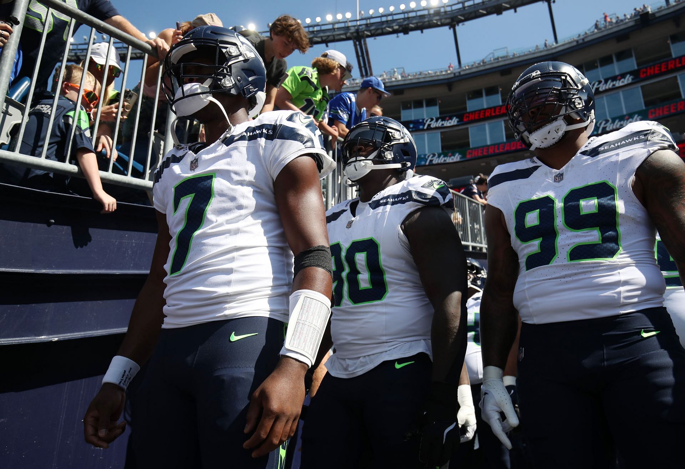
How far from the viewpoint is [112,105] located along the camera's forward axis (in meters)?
4.39

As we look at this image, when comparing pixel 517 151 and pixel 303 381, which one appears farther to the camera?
pixel 517 151

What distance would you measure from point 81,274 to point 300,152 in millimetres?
2121

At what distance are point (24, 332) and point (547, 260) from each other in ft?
9.74

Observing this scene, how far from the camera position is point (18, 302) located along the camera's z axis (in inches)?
109

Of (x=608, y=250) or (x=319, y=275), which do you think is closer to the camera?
(x=319, y=275)

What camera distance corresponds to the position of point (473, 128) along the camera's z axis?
130 feet

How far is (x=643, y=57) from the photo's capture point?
3544 centimetres

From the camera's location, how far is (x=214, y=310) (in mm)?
1581

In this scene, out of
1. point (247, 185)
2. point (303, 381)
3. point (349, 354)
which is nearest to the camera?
point (303, 381)

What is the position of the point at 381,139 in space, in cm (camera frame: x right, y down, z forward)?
(27, -66, 322)

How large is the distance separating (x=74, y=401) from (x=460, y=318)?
251 cm

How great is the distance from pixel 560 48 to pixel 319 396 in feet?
133

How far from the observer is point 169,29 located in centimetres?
432

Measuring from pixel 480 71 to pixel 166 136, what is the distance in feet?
129

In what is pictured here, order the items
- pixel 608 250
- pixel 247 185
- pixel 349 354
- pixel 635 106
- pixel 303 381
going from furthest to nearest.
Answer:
pixel 635 106 > pixel 349 354 > pixel 608 250 > pixel 247 185 > pixel 303 381

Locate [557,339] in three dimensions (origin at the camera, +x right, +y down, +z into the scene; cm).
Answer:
(97, 47, 209)

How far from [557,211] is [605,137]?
48 centimetres

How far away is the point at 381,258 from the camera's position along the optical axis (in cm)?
259

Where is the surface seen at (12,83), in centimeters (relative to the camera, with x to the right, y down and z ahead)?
(-230, -105, 323)

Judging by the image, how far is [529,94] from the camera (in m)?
2.51

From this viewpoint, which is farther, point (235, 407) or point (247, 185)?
point (247, 185)

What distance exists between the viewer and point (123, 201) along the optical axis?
12.6 ft
